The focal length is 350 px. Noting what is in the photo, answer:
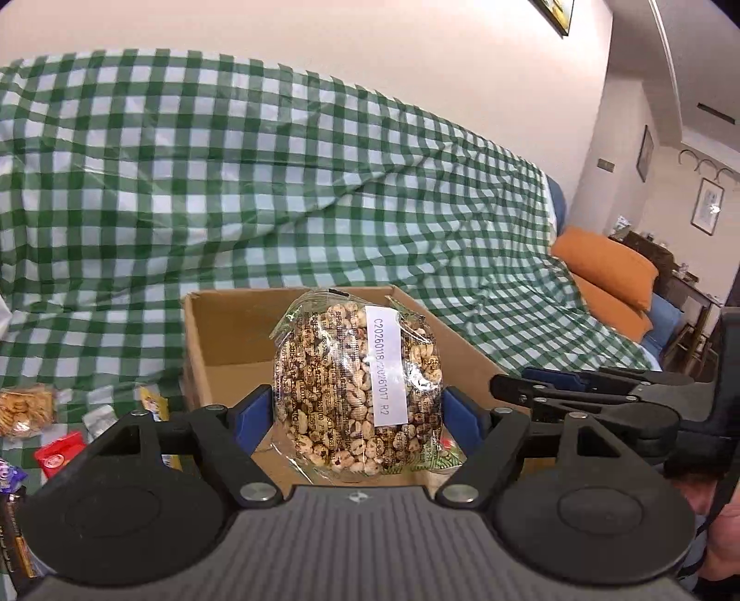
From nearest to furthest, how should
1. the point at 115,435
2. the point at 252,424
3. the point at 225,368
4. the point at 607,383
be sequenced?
the point at 115,435 < the point at 252,424 < the point at 607,383 < the point at 225,368

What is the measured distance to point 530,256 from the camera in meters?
1.156

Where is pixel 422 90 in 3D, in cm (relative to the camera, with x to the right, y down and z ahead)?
(17.4, -61.2, 81.4)

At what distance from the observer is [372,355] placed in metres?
0.135

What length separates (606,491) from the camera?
50mm

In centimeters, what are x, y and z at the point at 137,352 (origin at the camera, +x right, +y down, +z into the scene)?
(-30.4, 5.9, 39.5)

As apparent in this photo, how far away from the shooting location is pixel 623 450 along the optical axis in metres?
0.063

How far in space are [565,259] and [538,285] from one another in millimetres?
233

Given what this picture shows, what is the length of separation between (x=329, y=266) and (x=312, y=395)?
562 mm

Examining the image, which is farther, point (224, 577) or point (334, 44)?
point (334, 44)

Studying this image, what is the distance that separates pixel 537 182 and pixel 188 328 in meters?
1.324

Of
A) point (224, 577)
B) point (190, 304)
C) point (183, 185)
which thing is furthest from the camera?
point (183, 185)

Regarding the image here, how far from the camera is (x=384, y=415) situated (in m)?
0.128

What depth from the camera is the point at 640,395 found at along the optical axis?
6.07 inches

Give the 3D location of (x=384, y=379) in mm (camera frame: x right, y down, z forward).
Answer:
(9, 28, 132)

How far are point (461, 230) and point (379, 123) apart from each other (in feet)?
1.159

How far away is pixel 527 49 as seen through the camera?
950mm

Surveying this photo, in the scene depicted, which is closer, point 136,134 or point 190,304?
point 190,304

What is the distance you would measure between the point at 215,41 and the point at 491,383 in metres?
0.750

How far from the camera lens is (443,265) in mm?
809

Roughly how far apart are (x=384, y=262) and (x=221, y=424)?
0.658m

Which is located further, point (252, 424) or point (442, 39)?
point (442, 39)

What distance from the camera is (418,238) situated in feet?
2.587
